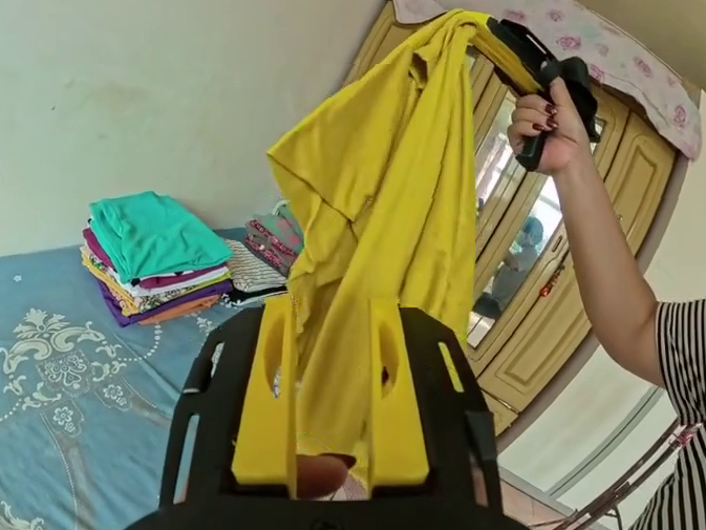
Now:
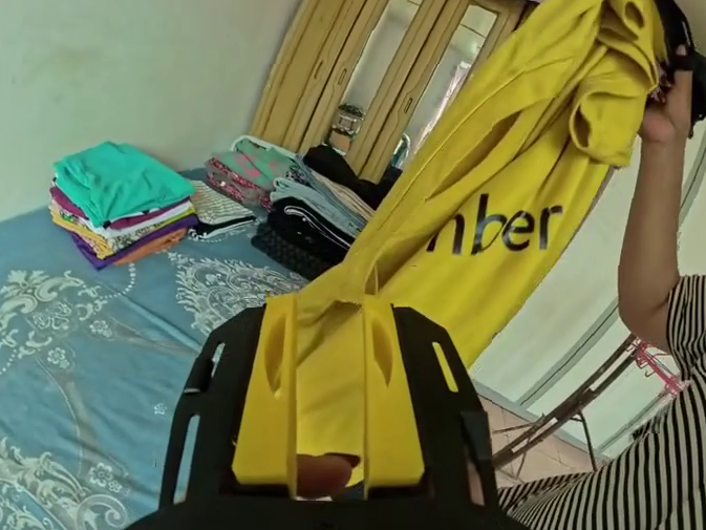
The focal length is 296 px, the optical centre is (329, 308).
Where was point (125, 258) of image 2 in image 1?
[151, 319]
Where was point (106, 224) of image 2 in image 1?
[135, 281]
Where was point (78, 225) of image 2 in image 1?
[106, 274]
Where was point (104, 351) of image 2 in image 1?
[114, 421]
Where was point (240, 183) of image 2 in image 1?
[280, 249]
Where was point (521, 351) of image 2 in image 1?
[557, 439]
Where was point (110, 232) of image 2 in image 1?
[138, 290]
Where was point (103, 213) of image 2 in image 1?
[132, 269]
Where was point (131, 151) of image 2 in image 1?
[172, 205]
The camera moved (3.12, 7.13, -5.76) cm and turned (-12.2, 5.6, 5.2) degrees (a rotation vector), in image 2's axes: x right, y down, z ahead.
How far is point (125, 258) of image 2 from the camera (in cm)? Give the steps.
In image 1: (151, 319)
Lens distortion: too large to triangulate
Depth by eye ~ 72.9 cm
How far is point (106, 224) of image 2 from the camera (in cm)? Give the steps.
In image 1: (135, 281)
Lens distortion: too large to triangulate
Depth by eye ~ 61.6 cm
